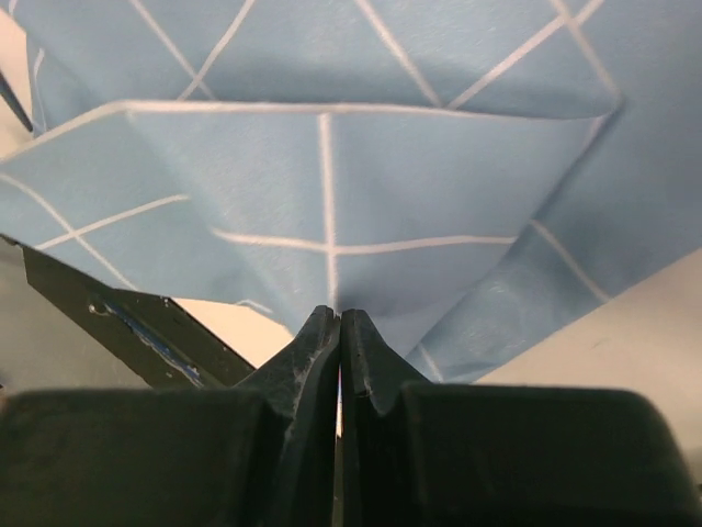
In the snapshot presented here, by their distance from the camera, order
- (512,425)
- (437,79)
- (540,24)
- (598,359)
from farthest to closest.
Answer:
(598,359), (437,79), (540,24), (512,425)

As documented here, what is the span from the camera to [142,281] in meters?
0.22

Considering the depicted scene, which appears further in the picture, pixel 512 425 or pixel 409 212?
pixel 409 212

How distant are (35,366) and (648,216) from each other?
25.33 inches

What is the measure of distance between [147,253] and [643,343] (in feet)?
0.73

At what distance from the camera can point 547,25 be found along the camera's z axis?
132mm

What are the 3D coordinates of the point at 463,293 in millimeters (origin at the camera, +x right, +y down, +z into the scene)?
(47, 14, 175)

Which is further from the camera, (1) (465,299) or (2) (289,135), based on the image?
(1) (465,299)

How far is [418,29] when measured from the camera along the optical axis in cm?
14.8

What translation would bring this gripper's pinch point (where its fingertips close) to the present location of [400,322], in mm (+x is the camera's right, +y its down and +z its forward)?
(23, 6, 21)

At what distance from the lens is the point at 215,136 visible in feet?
0.50

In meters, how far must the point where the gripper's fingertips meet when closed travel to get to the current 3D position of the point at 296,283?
0.03

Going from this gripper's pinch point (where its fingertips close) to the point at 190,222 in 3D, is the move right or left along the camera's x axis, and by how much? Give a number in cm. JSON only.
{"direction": "left", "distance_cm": 6.9}

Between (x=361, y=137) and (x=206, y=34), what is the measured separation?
102mm

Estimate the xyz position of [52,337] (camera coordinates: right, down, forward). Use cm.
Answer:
(-31.8, 8.3, 45.8)

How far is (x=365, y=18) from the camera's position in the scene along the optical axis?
0.15m

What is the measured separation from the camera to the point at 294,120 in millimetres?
136

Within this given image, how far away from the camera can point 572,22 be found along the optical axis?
12.9cm

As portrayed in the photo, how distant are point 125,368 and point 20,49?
0.28 m

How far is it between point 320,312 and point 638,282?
117 millimetres

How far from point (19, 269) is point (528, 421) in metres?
0.50

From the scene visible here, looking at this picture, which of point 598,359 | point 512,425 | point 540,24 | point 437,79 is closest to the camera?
point 512,425

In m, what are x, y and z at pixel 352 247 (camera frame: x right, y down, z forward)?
(0.002, -0.004, 0.151)

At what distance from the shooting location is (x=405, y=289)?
0.535 feet

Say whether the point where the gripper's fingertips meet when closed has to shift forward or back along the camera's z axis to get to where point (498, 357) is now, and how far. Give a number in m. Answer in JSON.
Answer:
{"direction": "forward", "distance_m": 0.045}

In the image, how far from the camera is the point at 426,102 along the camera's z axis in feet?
0.52

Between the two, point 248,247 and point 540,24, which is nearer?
point 540,24
